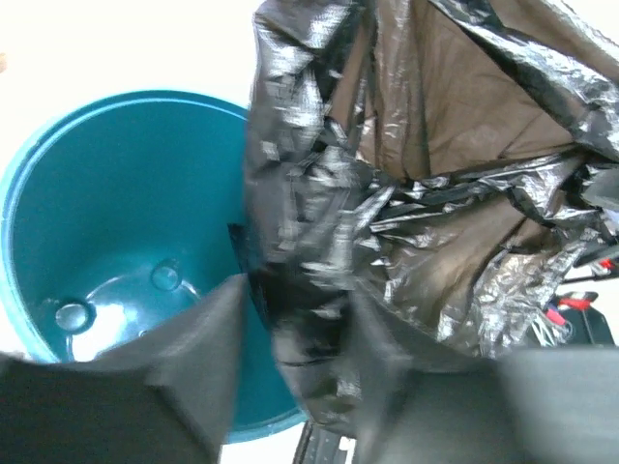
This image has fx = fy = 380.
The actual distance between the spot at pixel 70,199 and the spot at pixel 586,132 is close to 0.332m.
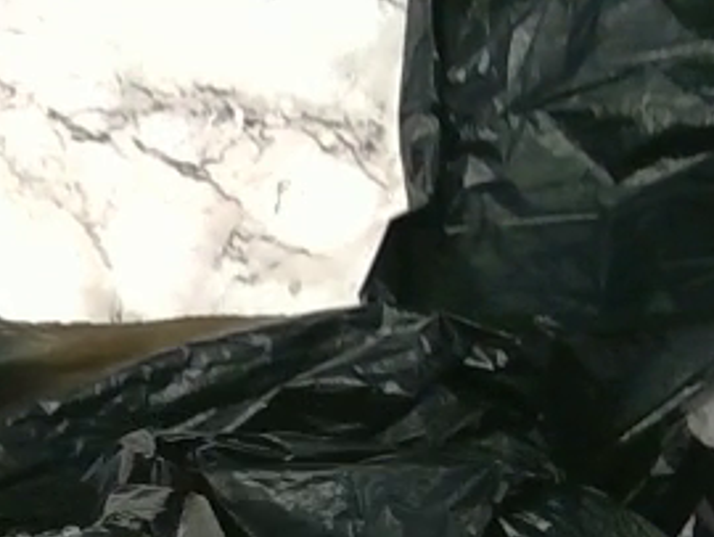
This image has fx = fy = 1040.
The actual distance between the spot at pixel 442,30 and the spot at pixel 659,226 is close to 0.075m.
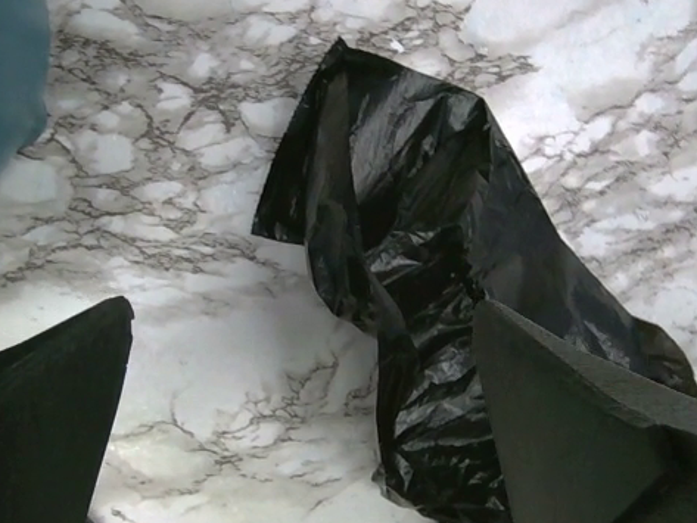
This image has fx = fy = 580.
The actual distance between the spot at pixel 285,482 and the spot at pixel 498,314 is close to 0.238m.
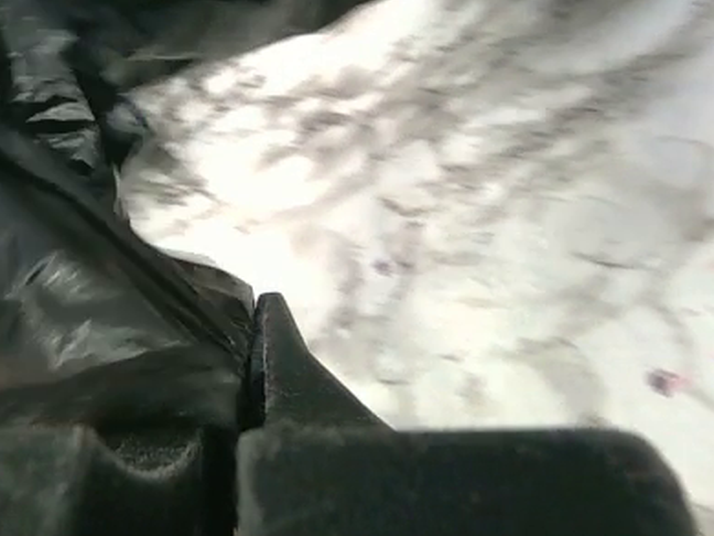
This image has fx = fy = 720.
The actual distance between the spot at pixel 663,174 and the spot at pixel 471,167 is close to 0.093m.
